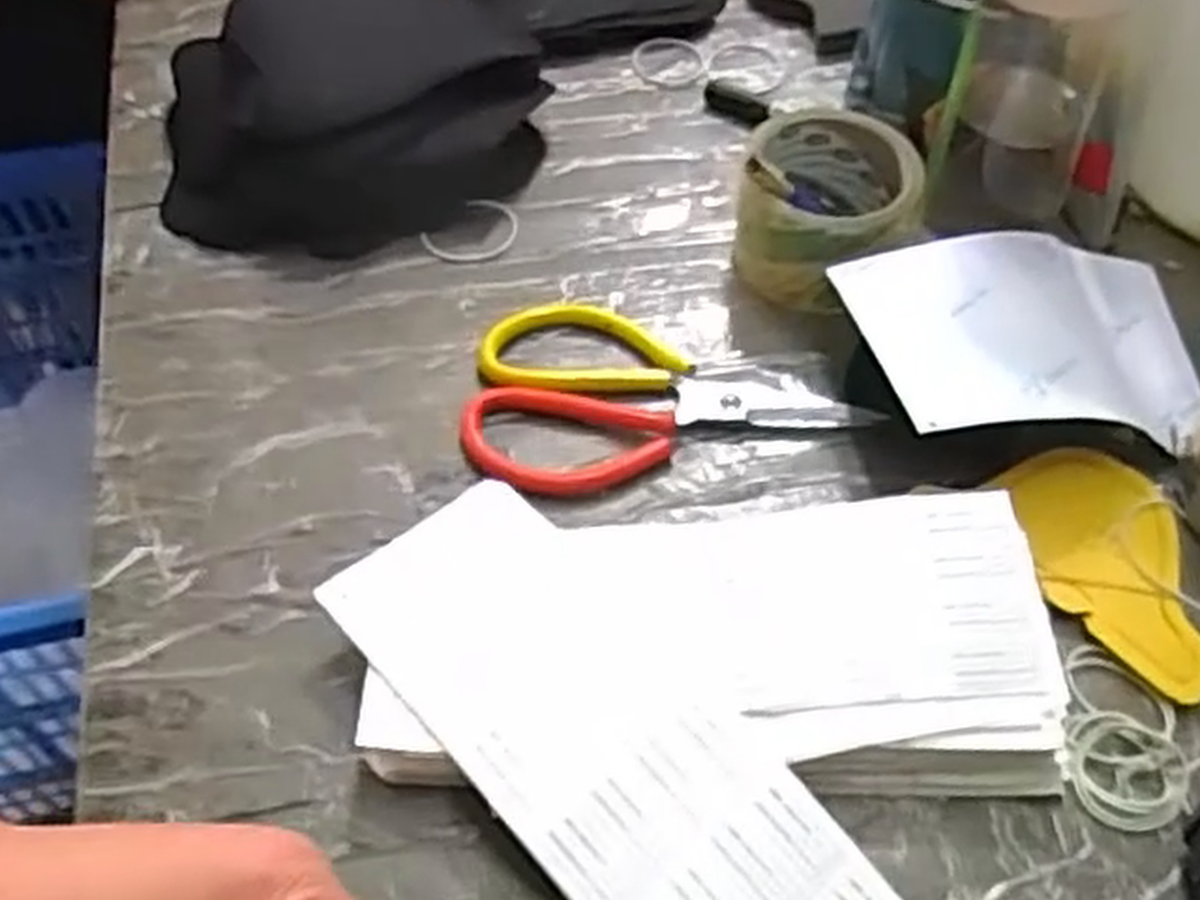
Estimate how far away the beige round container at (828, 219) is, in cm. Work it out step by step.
Edges: (824, 107), (824, 313)
Actual size ~ 10.7 cm
Size in pixels = 313 - 107 = 206 px
Focal length ~ 1200 px
Depth = focal length * actual size / size in pixels = 1200 * 10.7 / 206 = 62.3 cm
